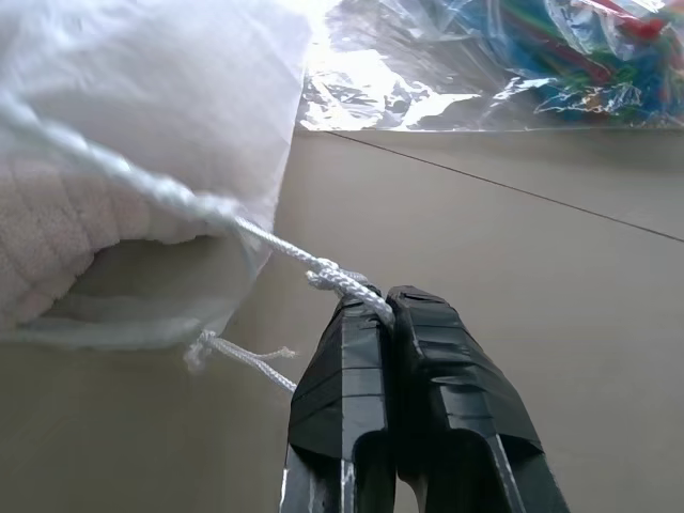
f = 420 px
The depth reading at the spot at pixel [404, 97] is 26 centimetres.
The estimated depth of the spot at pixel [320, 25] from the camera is 29 centimetres.
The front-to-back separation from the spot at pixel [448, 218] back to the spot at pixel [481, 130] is 3 centimetres.
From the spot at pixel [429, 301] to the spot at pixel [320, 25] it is 27 centimetres.
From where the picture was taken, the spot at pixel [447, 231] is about 21 centimetres away.
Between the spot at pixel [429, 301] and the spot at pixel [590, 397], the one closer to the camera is the spot at pixel [429, 301].
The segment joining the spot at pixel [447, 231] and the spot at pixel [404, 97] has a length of 10 centimetres.
